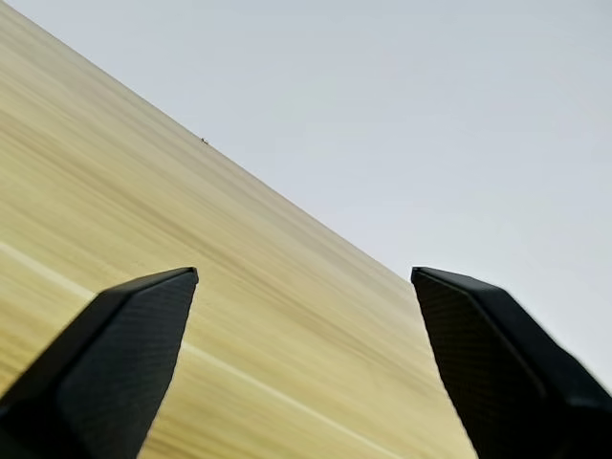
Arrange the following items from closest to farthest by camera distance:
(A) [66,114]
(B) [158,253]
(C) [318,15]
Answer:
(B) [158,253] → (A) [66,114] → (C) [318,15]

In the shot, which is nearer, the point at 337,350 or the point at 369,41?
the point at 337,350

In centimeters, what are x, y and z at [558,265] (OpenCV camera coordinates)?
(54.0, 4.0, 61.9)

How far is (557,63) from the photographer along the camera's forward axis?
18.94 inches

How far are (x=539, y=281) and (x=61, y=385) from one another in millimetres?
807

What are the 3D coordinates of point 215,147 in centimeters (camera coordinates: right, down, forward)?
(-17.8, -19.4, 57.1)

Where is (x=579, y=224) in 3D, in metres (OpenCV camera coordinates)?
(0.558, -0.046, 0.590)

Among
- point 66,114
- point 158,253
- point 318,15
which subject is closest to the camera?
point 158,253

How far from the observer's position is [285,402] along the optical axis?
0.558ft

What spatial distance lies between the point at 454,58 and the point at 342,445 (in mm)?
589

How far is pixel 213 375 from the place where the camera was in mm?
156

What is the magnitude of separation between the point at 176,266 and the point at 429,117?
519mm

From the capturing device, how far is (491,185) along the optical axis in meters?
0.579

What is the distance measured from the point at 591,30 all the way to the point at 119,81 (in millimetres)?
806

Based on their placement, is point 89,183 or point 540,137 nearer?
point 89,183

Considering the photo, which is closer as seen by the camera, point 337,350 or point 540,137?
point 337,350

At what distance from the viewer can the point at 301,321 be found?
26.2cm

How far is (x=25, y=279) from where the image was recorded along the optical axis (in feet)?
0.449

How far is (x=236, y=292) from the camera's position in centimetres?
23.8

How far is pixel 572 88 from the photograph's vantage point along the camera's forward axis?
494mm

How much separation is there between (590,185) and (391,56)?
0.459 m

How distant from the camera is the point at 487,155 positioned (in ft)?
1.835

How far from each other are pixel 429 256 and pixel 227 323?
0.540m
